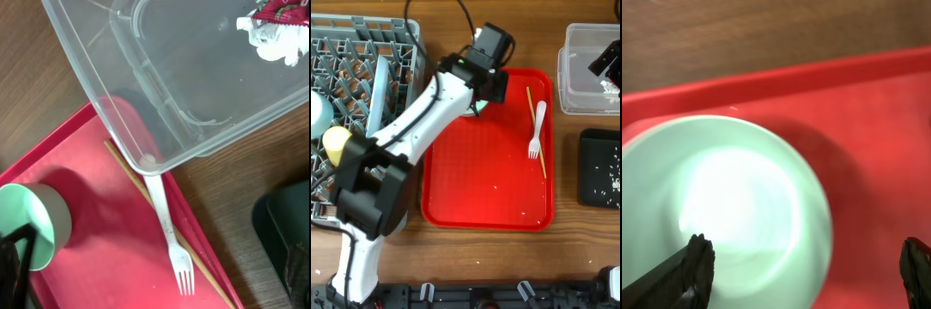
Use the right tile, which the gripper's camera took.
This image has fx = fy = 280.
Input: How far back from the lens is the red tray located at (876, 129) (centimeters)? Digits only.
Output: 19
Input: Relative to the gripper's current aim, how far over and up or down is the red tray located at (876, 129) (centimeters)?
Output: 5 right, 0 up
Input: What is the Euclidean distance from the gripper fingertips to the pale green bowl located at (705, 215) (centimeters)? Digits only.
Output: 10
